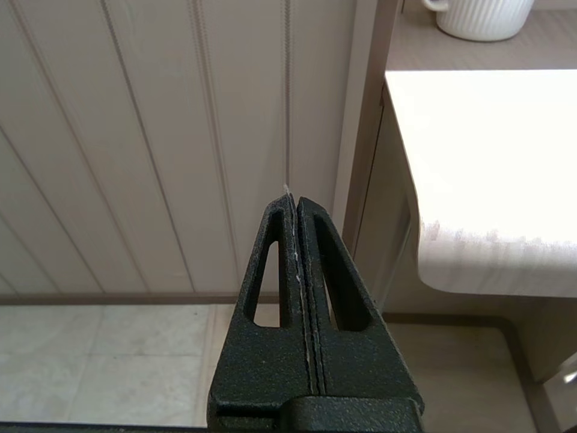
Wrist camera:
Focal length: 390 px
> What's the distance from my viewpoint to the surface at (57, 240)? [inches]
Maybe 38.2 in.
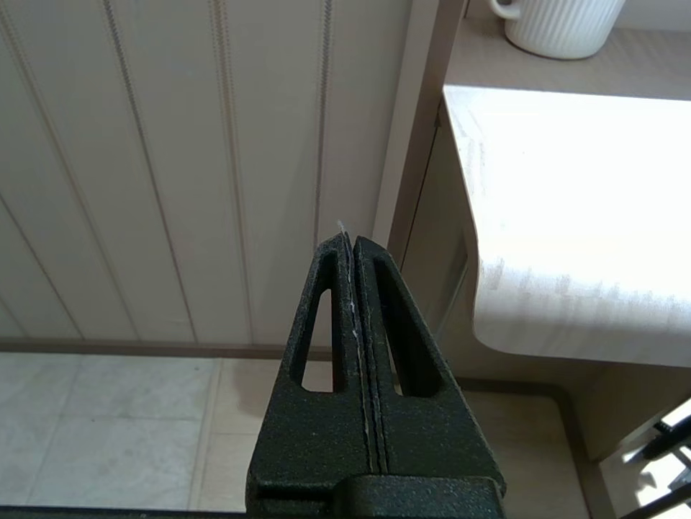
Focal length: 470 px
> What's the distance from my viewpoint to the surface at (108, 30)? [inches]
Maybe 21.9 in.
